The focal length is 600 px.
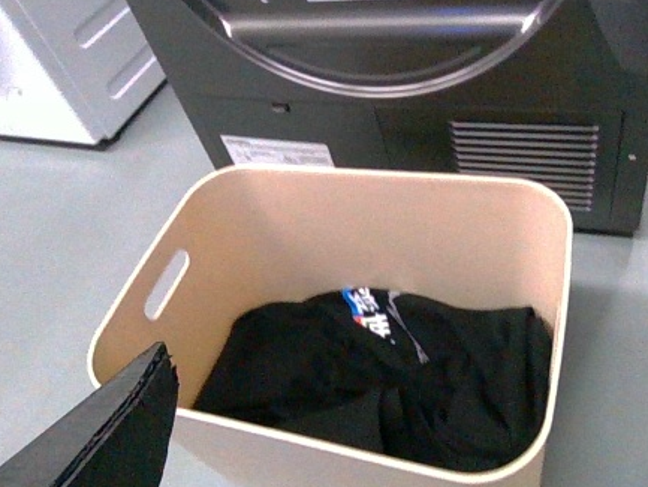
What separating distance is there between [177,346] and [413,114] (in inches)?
14.06

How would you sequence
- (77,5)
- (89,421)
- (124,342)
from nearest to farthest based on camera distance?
(89,421) → (124,342) → (77,5)

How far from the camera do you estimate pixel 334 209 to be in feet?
1.95

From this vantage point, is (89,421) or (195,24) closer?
(89,421)

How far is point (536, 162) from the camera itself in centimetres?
65.8

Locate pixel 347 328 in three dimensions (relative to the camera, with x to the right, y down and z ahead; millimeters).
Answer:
(26, 90, 637)

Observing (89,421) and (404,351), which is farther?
(404,351)

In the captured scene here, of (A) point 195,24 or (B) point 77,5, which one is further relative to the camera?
(B) point 77,5

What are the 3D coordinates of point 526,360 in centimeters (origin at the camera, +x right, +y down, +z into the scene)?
(18.5, 10.7, 54.1)

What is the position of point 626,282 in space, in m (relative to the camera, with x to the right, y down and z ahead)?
(0.346, 0.045, 0.665)

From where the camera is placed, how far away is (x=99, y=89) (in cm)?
109.0

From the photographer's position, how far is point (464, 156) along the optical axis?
691mm

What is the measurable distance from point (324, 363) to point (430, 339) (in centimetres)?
11.1

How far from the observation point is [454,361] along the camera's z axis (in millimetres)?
582

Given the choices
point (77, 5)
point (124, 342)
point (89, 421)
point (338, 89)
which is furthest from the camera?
point (77, 5)

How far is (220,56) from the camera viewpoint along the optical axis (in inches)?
28.17

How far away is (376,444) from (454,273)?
0.18 m

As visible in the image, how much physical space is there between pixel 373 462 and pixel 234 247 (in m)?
0.33

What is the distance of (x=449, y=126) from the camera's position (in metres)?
0.67

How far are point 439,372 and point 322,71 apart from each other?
35.8 centimetres

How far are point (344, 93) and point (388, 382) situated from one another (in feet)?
1.07

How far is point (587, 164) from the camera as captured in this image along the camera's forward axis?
636mm

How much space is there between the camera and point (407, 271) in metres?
0.63
